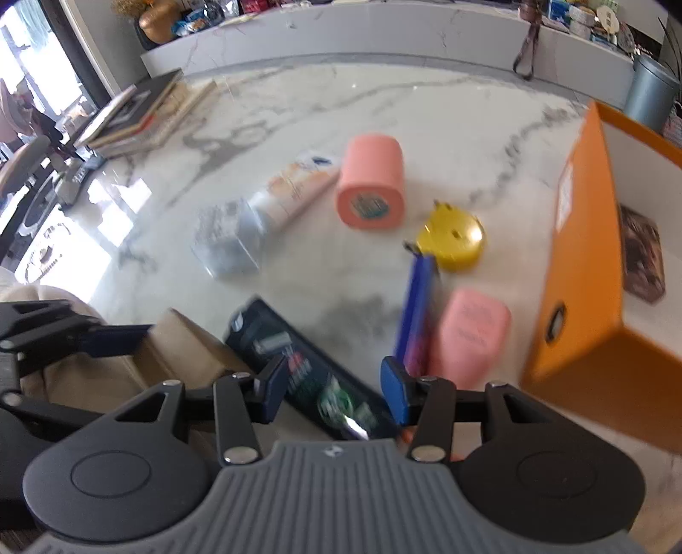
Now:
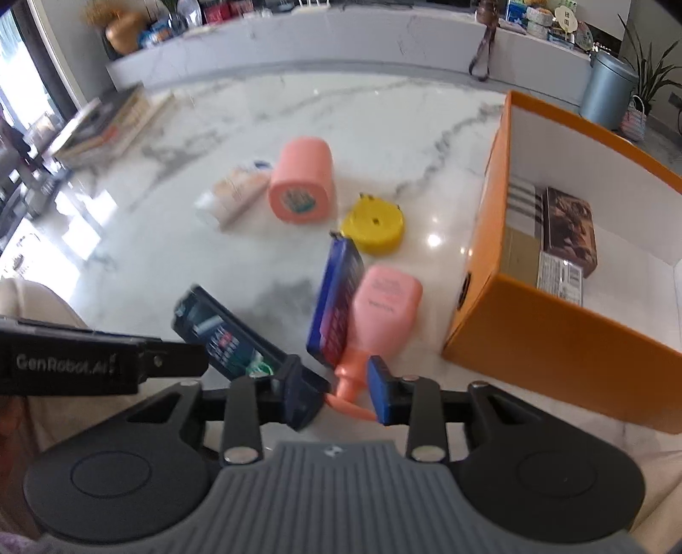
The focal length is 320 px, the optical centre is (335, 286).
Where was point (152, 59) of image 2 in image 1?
[188, 48]
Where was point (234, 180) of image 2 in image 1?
[292, 178]
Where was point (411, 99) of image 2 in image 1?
[474, 98]
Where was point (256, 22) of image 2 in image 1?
[295, 12]
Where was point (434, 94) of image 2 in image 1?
[496, 94]
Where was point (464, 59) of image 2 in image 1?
[508, 56]
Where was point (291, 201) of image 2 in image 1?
[361, 206]
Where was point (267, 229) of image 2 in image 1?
[331, 235]
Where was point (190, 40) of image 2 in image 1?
[227, 29]
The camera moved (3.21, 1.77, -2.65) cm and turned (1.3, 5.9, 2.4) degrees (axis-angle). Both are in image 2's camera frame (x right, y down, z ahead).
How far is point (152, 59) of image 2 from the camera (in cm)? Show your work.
In image 1: (188, 48)
Lens distortion: too large to triangulate
Depth ≈ 148.9 cm
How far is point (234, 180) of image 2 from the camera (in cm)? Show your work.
In image 1: (292, 178)
Lens distortion: too large to triangulate
Depth ≈ 31.1 cm
